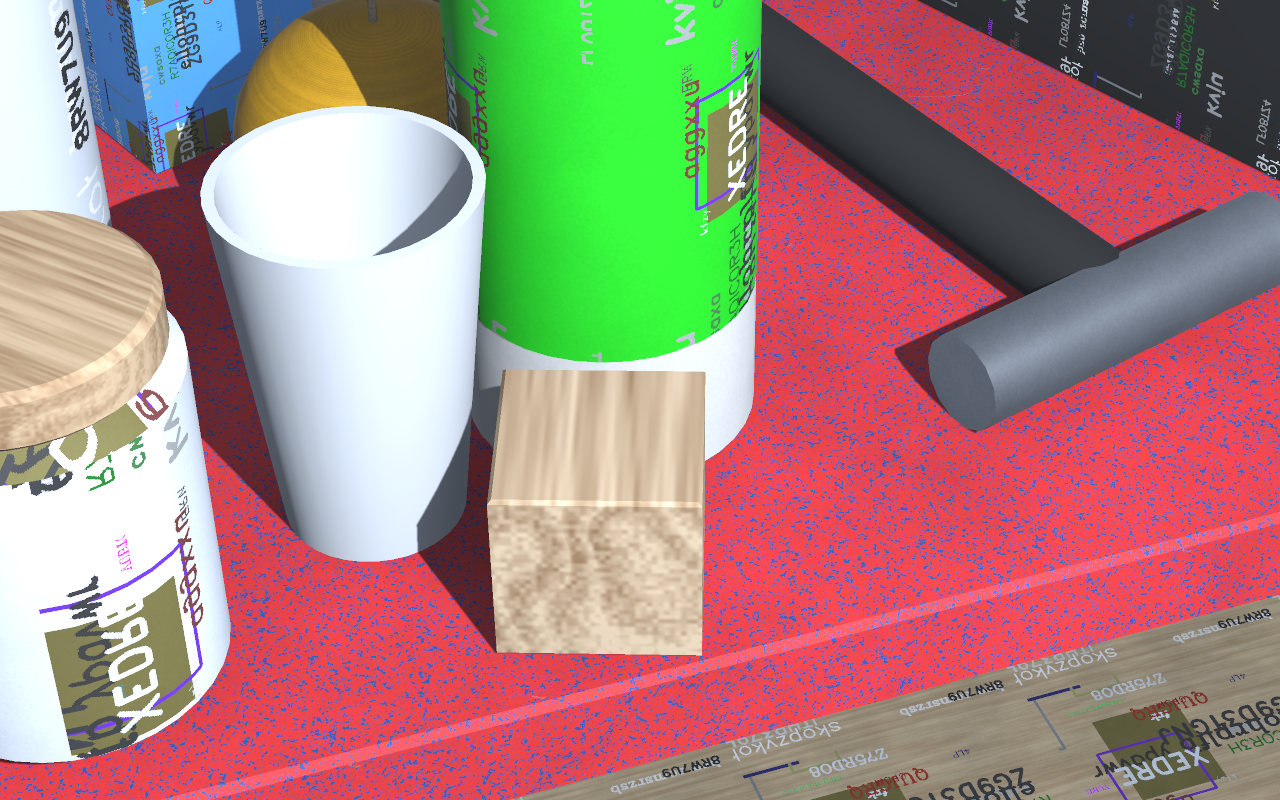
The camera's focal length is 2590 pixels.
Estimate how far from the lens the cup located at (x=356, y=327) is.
58.2 cm
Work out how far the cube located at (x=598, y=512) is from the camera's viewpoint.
58.3 cm
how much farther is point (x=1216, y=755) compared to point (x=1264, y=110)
100.9 cm
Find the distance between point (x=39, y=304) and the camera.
54.2 cm
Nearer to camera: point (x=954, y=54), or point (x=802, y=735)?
point (x=954, y=54)
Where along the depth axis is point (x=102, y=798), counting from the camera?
58.0 cm
